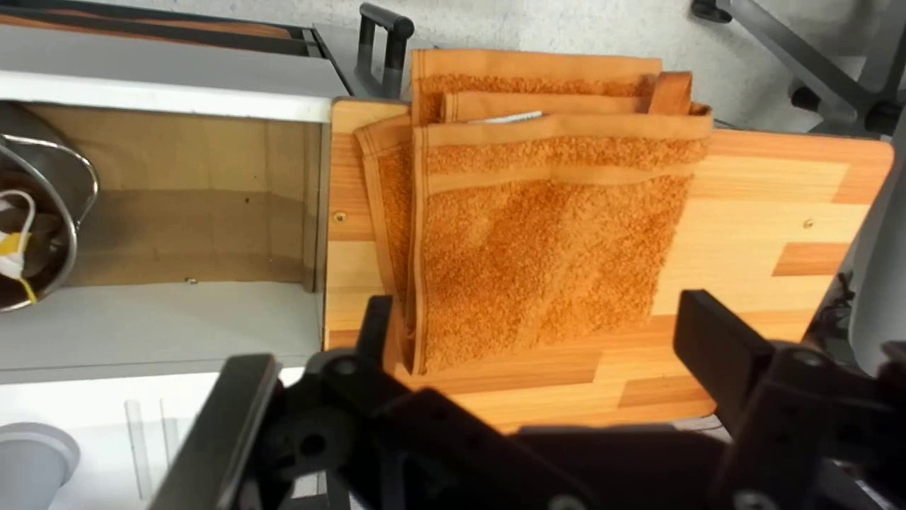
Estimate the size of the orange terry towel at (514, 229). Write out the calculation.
True span ≈ 16.8 cm
Opposite edges: (412, 252), (686, 193)
Apparent span = √((686 − 412)² + (252 − 193)²) = 280 px
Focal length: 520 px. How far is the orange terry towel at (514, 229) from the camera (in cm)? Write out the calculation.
Depth = focal length × true span / apparent span = 520 × 16.8 / 280 = 31.2 cm
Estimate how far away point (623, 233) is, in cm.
32.0
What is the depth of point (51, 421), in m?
0.289
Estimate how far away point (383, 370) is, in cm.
11.4
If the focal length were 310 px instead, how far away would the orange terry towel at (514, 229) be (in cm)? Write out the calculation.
Depth = focal length × true span / apparent span = 310 × 16.8 / 280 = 18.6 cm
